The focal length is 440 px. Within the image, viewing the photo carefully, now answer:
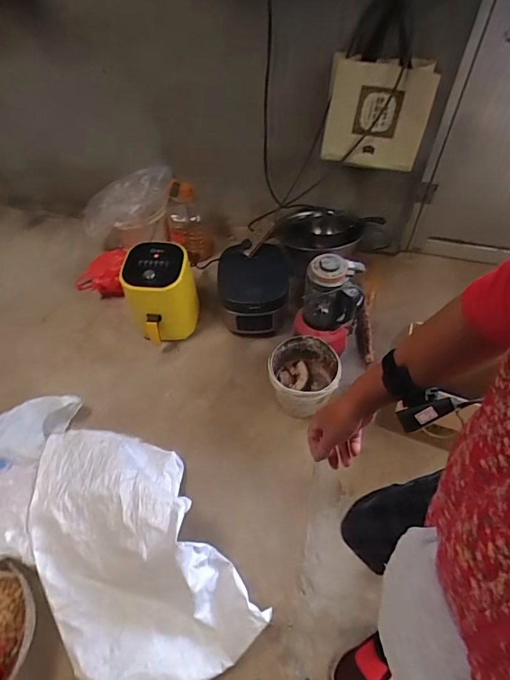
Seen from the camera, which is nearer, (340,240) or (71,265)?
(340,240)

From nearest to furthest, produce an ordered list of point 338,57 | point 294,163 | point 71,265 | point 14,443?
point 338,57, point 14,443, point 294,163, point 71,265

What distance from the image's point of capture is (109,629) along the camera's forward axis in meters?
1.02

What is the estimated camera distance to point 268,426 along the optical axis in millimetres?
1381

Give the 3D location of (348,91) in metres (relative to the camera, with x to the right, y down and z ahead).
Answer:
(0.268, -0.717, 1.253)

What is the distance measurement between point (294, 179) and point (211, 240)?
434mm

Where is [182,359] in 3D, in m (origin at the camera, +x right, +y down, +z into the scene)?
(-0.264, 0.070, 1.588)

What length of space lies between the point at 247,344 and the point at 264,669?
3.119ft

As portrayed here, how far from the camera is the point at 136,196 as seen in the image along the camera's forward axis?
165.3 centimetres

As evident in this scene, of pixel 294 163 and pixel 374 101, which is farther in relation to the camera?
pixel 294 163

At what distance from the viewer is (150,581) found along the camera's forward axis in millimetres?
1014

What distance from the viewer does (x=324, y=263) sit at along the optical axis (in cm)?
122.7

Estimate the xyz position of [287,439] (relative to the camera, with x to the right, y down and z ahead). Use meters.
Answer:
(0.103, 0.310, 1.357)

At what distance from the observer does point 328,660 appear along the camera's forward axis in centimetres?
104.8

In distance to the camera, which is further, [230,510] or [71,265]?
[71,265]

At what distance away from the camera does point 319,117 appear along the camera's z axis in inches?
53.64

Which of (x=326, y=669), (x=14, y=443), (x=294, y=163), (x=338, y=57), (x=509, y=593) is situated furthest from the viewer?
(x=294, y=163)

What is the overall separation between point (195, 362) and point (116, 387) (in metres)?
0.29

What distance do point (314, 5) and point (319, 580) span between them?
1.40 meters

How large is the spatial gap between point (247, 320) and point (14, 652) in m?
1.09

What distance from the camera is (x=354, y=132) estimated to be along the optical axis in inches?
52.67

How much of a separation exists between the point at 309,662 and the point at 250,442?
0.57 meters

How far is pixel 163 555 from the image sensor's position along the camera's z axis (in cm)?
99.4
